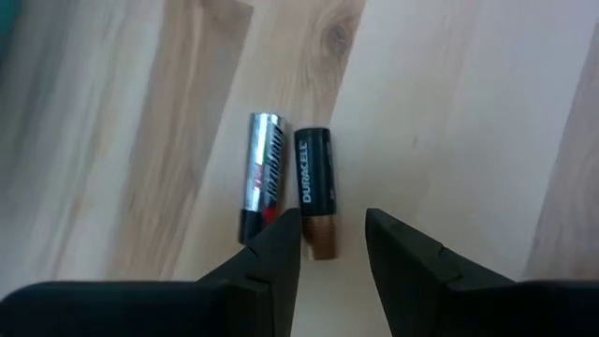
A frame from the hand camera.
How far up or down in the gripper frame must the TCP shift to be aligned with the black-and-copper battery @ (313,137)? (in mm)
up by 29 millimeters
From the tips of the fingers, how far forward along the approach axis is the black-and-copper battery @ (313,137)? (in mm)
12 millimeters
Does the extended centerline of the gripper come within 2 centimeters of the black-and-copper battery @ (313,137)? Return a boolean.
false
